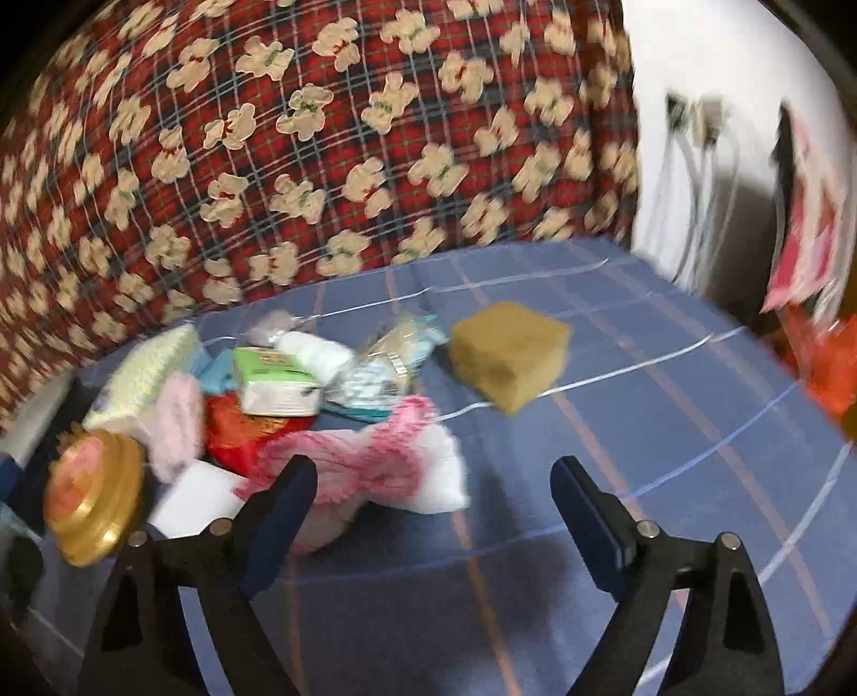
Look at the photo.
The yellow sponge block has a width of seven centimetres.
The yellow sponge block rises four centimetres from the bed.
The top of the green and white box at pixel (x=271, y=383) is five centimetres above the bed.
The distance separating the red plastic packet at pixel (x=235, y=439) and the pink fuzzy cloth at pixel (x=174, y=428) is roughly four centimetres.
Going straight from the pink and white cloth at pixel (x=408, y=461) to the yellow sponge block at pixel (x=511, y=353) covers nine centimetres.
